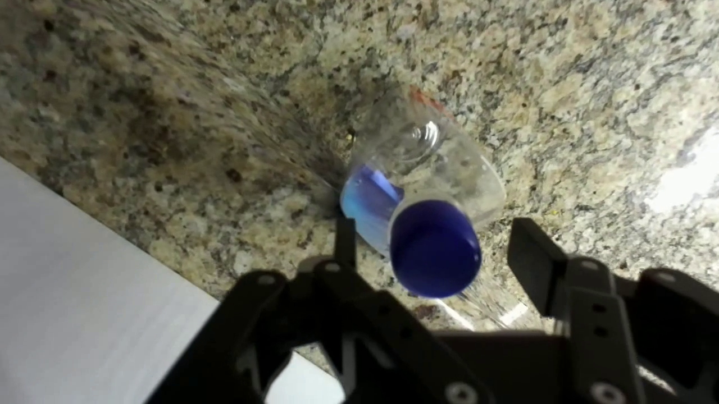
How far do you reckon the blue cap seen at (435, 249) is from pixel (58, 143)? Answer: About 7.1 inches
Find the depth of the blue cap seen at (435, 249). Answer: About 5.2 inches
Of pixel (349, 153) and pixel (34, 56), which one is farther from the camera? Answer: Pixel (349, 153)
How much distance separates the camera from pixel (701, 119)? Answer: About 11.3 inches
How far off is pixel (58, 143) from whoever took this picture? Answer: About 7.5 inches
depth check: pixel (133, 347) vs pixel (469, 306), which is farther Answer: Pixel (469, 306)
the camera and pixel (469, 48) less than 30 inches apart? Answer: Yes
